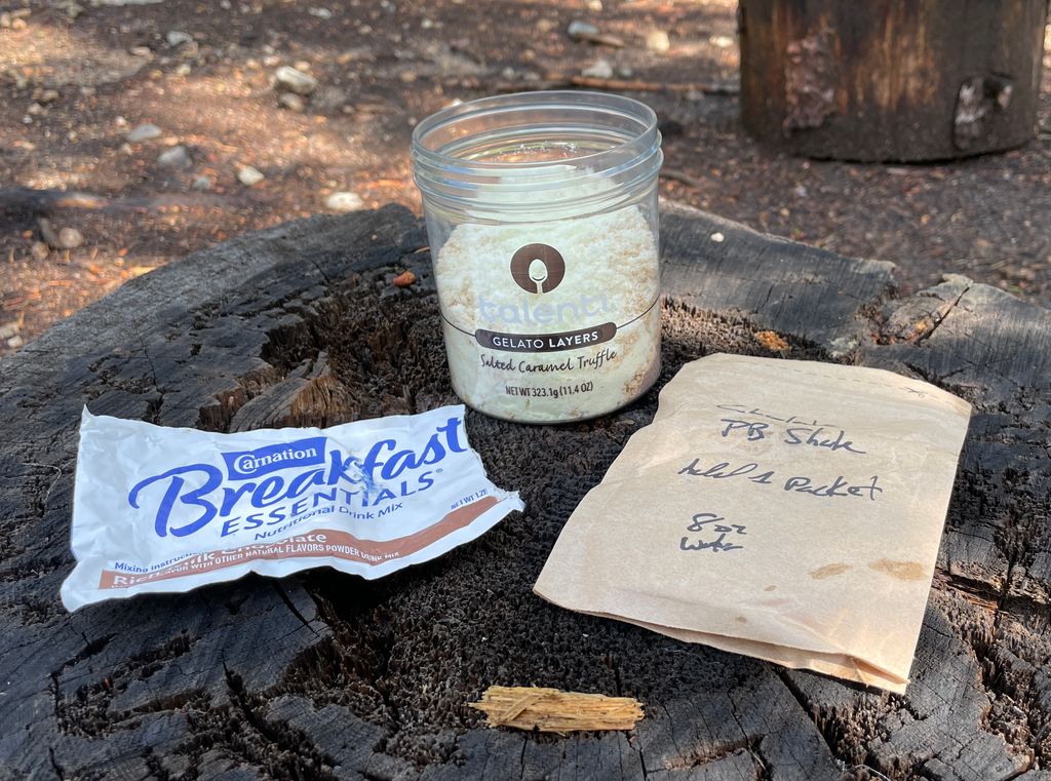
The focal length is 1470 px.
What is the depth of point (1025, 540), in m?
0.480
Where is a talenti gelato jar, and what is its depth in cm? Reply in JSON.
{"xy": [544, 249], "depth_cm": 51.3}
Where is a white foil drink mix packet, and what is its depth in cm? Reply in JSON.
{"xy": [270, 501], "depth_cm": 49.8}
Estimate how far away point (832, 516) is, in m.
0.470
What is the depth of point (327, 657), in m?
0.456
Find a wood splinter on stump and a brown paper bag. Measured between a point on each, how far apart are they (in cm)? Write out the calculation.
Wood splinter on stump: at (557, 709), depth: about 43.1 cm
Brown paper bag: at (775, 515), depth: about 47.4 cm
Offset in the image plane: about 8.9 cm
Depth offset = 47.4 - 43.1 = 4.3 cm
Distance = sqrt(offset in the image plane^2 + depth offset^2) = sqrt(8.9^2 + 4.3^2) = 9.9 cm
